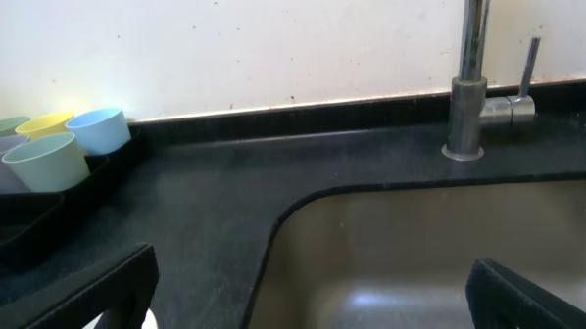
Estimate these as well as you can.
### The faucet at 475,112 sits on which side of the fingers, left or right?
right

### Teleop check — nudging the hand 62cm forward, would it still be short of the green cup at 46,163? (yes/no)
No

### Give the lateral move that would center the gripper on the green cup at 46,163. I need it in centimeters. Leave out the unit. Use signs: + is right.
-32.3

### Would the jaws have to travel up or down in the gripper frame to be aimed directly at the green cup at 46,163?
down

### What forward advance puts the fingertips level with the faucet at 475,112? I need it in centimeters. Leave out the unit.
28.5

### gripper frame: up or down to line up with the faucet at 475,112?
down

